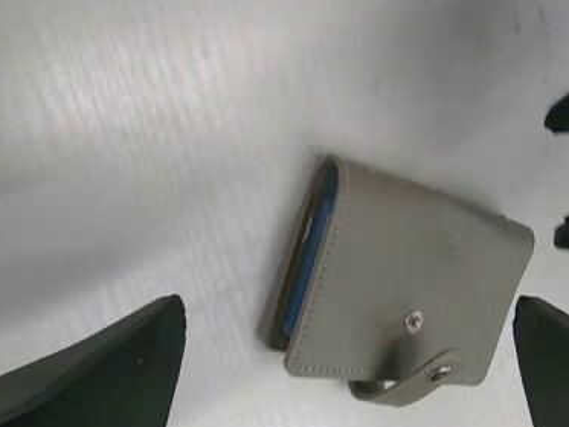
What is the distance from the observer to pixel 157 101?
185 mm

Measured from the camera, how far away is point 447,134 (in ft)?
0.784

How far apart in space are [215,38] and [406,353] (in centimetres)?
13.3

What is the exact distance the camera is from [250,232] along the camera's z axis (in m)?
0.206

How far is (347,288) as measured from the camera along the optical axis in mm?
209

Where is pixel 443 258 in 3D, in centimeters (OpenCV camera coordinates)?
(6.2, 1.8, 22.9)

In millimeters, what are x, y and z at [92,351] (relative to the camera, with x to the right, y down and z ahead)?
(-33, 24, 107)

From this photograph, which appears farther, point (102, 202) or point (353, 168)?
point (353, 168)

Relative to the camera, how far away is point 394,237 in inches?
8.49

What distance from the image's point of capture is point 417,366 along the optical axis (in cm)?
23.1

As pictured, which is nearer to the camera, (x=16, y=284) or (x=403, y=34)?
(x=16, y=284)

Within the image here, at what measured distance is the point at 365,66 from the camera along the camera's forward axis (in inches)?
8.50

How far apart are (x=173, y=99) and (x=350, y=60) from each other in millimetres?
65

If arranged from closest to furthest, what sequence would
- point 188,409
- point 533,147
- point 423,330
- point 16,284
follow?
point 16,284 → point 188,409 → point 423,330 → point 533,147

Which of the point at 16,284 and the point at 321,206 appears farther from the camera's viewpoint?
the point at 321,206

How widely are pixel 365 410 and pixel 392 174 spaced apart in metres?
0.098

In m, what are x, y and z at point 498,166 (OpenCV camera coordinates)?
(0.094, -0.021, 0.256)

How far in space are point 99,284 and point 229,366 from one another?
0.054 m

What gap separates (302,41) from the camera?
0.203 m

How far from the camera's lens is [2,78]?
0.545 feet

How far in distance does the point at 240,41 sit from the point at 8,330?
109 mm

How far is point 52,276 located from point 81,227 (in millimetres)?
16

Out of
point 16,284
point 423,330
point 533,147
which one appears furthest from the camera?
point 533,147
